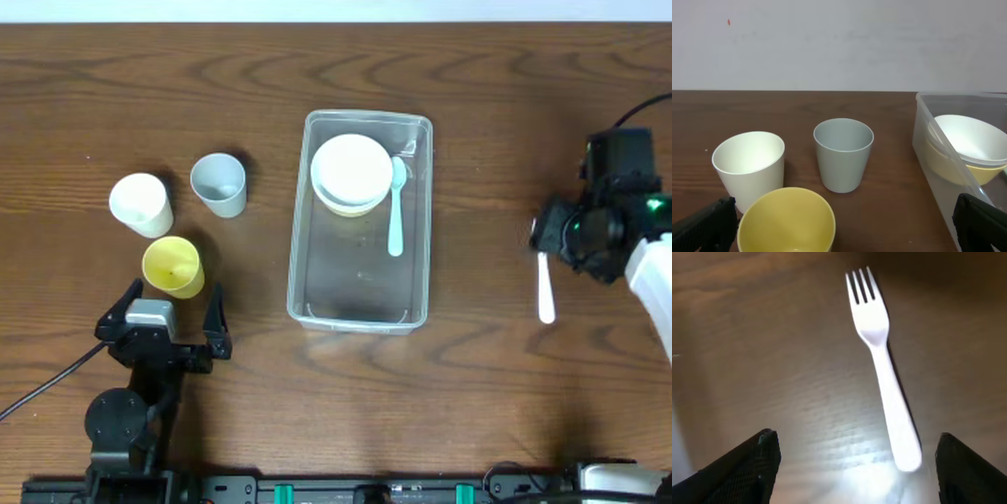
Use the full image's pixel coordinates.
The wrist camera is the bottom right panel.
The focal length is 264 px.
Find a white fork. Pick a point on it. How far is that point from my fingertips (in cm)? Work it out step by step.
Where the fingertips would meet: at (854, 453), depth ≈ 9.5 cm
White fork: at (880, 366), depth ≈ 20.7 cm
Ahead = object depth - fingertip depth = 20.7 - 9.5 = 11.2 cm
Right of the fingertips ≈ 2.1 cm
Down from the fingertips ≈ -2.7 cm
Straight-line distance = √(ahead² + right² + down²) = √(11.2² + 2.1² + (-2.7)²) = 11.7 cm
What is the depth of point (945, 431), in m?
0.21
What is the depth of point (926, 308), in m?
0.20
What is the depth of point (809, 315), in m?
0.21
